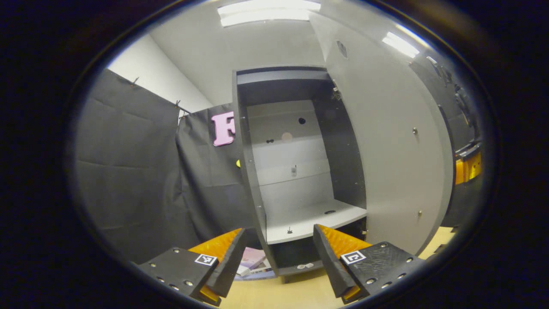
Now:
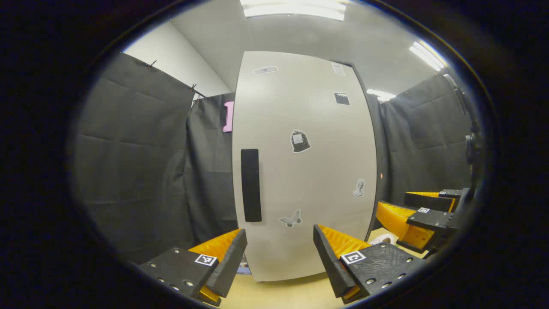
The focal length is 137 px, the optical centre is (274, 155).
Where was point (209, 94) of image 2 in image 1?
[193, 109]
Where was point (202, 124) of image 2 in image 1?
[192, 140]
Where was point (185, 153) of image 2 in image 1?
[180, 172]
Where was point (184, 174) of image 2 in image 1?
[182, 192]
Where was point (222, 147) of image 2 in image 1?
[216, 162]
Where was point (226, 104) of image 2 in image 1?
[213, 118]
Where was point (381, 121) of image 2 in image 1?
hidden
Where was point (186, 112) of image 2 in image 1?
[174, 130]
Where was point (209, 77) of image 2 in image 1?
[191, 92]
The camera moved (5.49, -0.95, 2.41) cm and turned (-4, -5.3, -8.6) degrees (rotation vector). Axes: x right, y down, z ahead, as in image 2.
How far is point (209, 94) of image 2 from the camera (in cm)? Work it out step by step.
Same point in image 1: (193, 109)
Lens distortion: too large to triangulate
Estimated depth ~ 190.4 cm
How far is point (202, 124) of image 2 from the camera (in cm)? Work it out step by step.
Same point in image 1: (192, 140)
Lens distortion: too large to triangulate
Estimated depth ~ 108.9 cm
